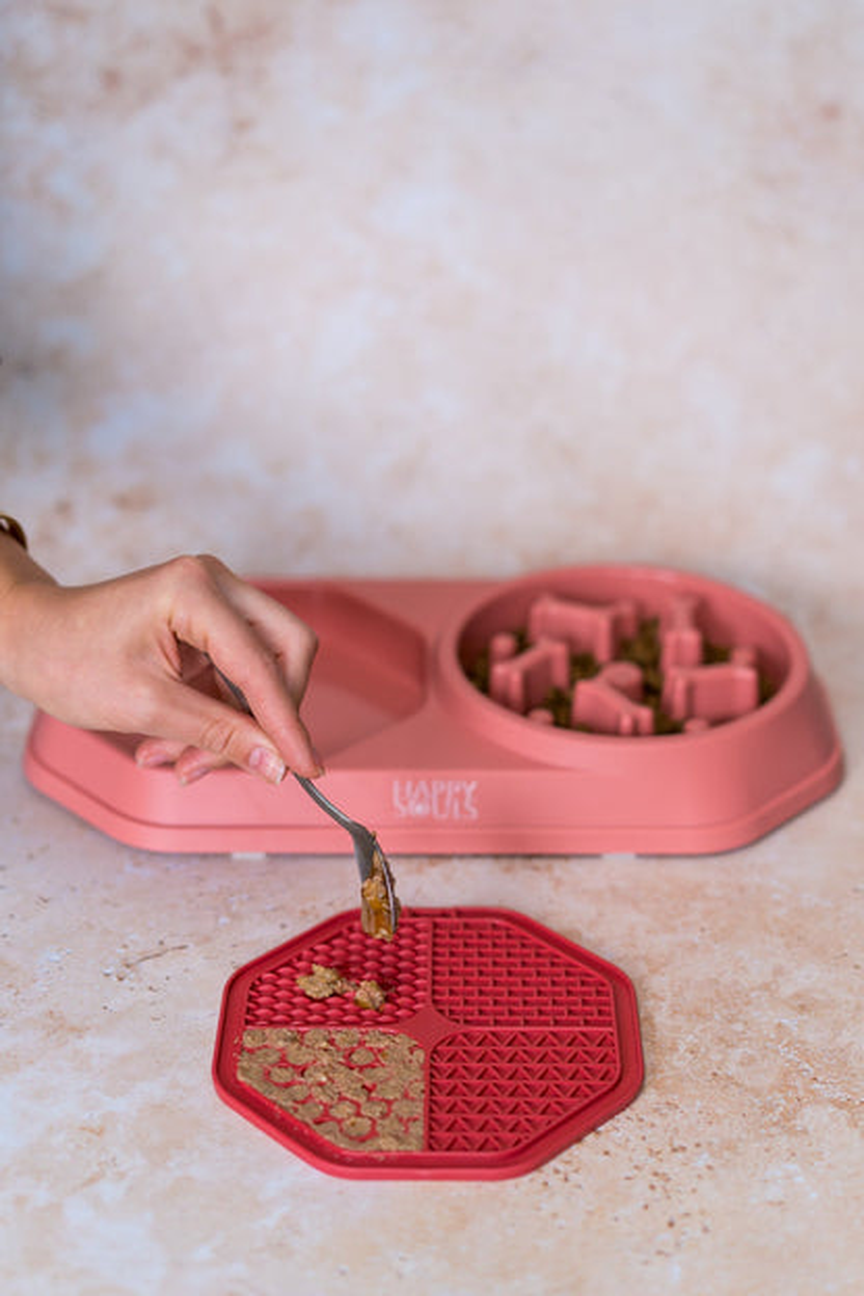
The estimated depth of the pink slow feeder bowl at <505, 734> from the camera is 119.6 cm.
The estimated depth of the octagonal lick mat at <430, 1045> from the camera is 103.7 cm.
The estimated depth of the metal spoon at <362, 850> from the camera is 110.7 cm.
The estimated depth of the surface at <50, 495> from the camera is 142.3 cm.
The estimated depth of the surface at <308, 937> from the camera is 111.2 cm.
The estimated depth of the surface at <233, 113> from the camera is 133.8 cm.
